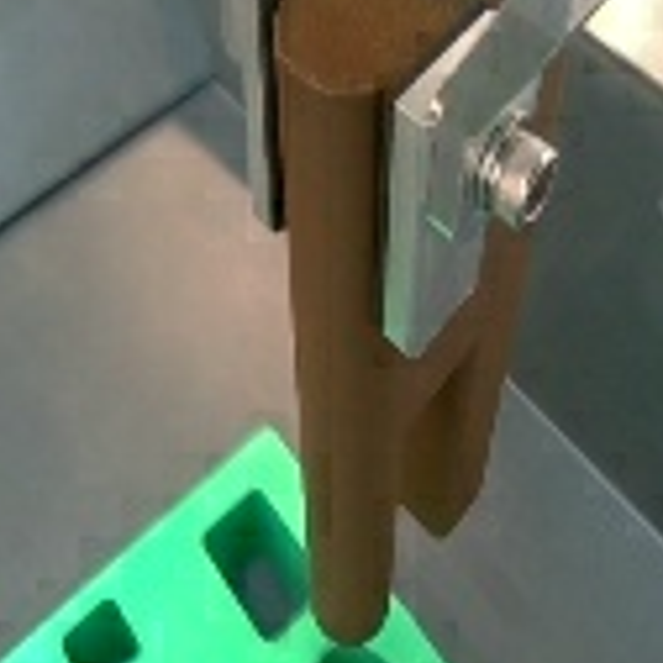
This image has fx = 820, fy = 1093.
Q: camera to the bar located at (370, 318) distance pls
A rough figure will do.
A: 147 mm.
Q: Can you tell how far the surface at (113, 428) is from the camera? A rough figure will do.
A: 462 mm.
Q: The surface at (570, 470) is how far from the bar located at (370, 318)? A rough figure will do.
A: 341 mm.
Q: Pick the nearer of the surface at (397, 176) and the surface at (86, 444).
A: The surface at (397, 176).
Q: Checking: how far is the surface at (397, 176) from the surface at (113, 428)? A rough figure will do.
A: 367 mm.
Q: From this vantage point, how far off is the surface at (570, 470)? A rough figure will do.
A: 458 mm.
